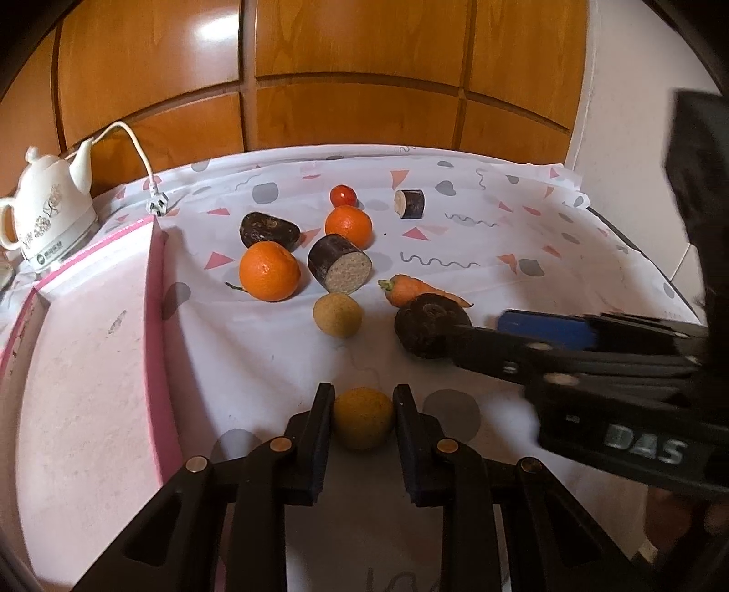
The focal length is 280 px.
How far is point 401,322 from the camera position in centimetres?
15.2

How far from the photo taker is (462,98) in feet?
1.276

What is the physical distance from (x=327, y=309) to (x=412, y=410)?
0.252 ft

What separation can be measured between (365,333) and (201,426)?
10.5cm

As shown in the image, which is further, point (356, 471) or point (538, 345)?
point (356, 471)

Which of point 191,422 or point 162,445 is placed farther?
point 191,422

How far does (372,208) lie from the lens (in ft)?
0.980

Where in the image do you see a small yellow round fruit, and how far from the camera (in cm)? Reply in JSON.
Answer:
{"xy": [361, 423], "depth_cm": 9.8}

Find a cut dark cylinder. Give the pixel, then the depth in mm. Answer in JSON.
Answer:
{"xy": [339, 269], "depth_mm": 171}

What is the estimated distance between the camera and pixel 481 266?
229 mm

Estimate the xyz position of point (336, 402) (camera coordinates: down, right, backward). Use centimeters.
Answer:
(3.4, -1.0, -10.8)

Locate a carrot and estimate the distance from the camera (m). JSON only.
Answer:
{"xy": [412, 291], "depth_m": 0.169}

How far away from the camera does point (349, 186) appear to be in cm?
31.2

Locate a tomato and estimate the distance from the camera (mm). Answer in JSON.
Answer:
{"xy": [342, 195], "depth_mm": 278}

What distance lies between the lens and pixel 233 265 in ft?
0.683

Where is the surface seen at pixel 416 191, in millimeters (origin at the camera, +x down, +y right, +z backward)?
(-134, 59, -273)

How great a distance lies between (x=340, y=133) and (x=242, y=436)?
18.55 inches

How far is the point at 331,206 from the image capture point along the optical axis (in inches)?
11.53

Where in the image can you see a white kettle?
(46, 218)

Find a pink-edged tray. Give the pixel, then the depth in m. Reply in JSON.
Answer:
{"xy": [154, 283], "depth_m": 0.150}

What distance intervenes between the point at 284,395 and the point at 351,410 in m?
0.045

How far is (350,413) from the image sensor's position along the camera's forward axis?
10.0 centimetres

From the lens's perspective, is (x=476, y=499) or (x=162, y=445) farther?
(x=162, y=445)
